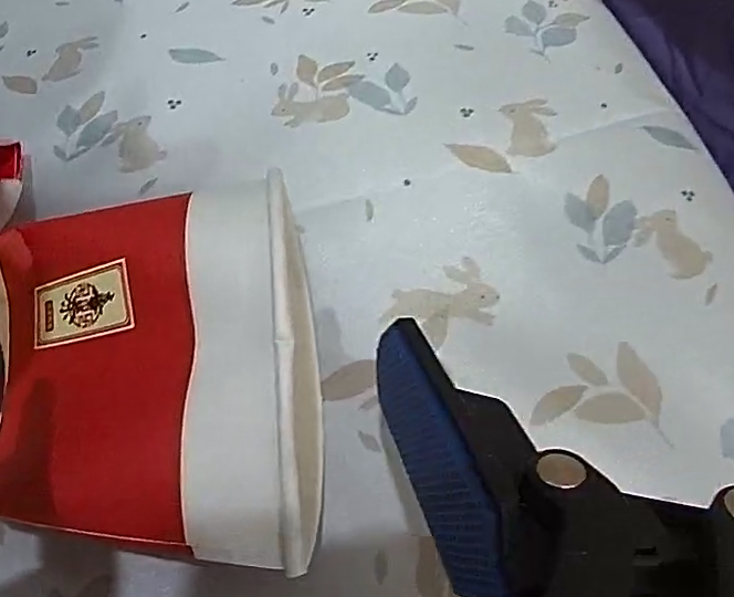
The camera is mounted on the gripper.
the spot at pixel (504, 174) distance to camera (m) = 0.190
which nearer the spot at pixel (525, 504) vs the spot at pixel (281, 339) = spot at pixel (525, 504)
camera proximity the spot at pixel (495, 512) vs the spot at pixel (358, 407) = spot at pixel (495, 512)
depth of the spot at pixel (374, 440) (m) = 0.153
distance camera to the spot at pixel (100, 595) (m) = 0.133
line length the spot at pixel (281, 339) to the spot at pixel (495, 512) (m) = 0.051
Distance (the spot at pixel (358, 407), the spot at pixel (374, 440)) (m) = 0.009
